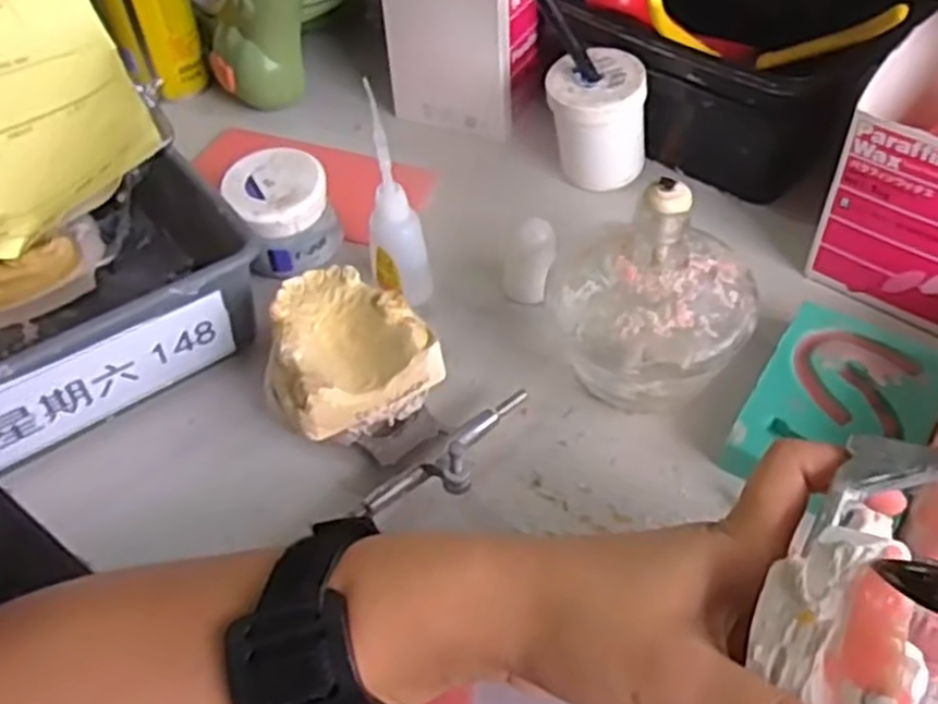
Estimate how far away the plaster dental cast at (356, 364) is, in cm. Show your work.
Endpoints: (266, 363), (444, 362)
True size: about 7.9 cm
Size in the image = sqrt((444 - 266)^2 + (363 - 362)^2) = 178 px
Focal length: about 830 px
Distance from the camera = focal length * true size / size in the image = 830 * 7.9 / 178 = 36.8 cm
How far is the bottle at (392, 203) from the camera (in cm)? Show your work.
Endpoints: (367, 81), (406, 300)
True size: about 10.8 cm
Size in the image = sqrt((406 - 367)^2 + (300 - 81)^2) = 222 px
Distance from the camera = focal length * true size / size in the image = 830 * 10.8 / 222 = 40.4 cm
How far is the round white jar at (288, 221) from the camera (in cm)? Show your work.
Endpoints: (260, 149), (303, 273)
True size: about 6.8 cm
Size in the image = sqrt((303 - 260)^2 + (273 - 149)^2) = 131 px
Distance from the camera = focal length * true size / size in the image = 830 * 6.8 / 131 = 43.1 cm
